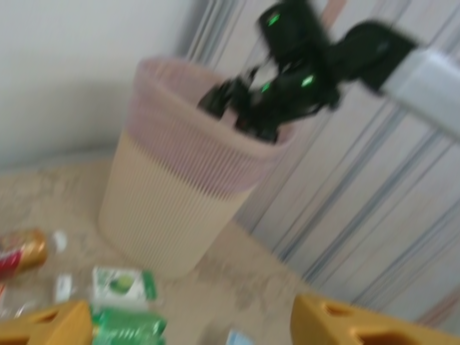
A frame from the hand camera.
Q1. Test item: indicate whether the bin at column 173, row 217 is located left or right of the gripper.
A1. Left.

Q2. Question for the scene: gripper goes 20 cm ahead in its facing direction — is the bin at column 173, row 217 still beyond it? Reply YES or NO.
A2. YES.

